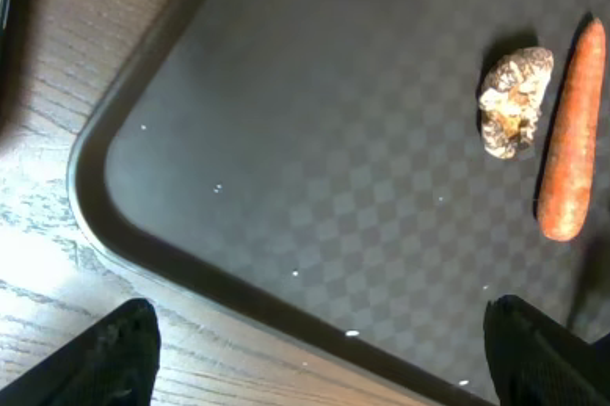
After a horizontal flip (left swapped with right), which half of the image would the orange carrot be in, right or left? left
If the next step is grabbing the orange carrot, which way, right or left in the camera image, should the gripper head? right
